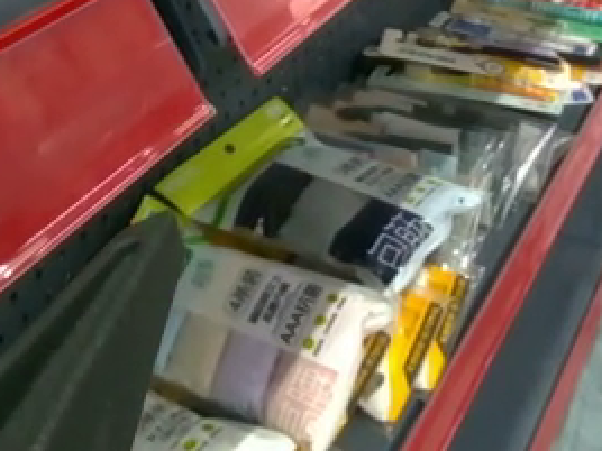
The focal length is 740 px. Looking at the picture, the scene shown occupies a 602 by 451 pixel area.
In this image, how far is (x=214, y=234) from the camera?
2.062 feet

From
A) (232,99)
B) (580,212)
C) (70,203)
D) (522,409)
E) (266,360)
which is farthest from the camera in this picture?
(580,212)

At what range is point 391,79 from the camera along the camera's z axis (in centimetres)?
89.0

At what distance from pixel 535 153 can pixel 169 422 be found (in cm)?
45.1

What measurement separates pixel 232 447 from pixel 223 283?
129 millimetres

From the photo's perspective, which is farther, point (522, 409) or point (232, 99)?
point (522, 409)

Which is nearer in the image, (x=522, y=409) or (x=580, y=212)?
(x=522, y=409)

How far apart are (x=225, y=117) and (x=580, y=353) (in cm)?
64.2

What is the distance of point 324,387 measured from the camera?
0.52 m

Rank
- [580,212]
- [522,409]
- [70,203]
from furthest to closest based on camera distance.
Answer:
[580,212] → [522,409] → [70,203]

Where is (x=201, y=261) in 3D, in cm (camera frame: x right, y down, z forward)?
(-7.4, 2.9, 59.9)

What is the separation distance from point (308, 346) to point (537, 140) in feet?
1.26

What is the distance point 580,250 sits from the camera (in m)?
1.15

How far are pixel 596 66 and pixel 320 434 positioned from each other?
0.64m

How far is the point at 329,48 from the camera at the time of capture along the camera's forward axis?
860 millimetres

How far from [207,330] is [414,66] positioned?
47.0cm

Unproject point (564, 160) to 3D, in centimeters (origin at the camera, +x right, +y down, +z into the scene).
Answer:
(28.1, -6.9, 76.2)

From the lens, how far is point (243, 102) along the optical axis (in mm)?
738

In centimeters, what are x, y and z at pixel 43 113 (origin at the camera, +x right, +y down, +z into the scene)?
(-5.2, -2.3, 16.7)

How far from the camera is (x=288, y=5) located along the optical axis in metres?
0.22

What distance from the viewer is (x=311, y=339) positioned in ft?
1.74

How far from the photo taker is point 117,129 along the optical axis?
179mm

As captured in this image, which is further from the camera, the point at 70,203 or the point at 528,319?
the point at 528,319
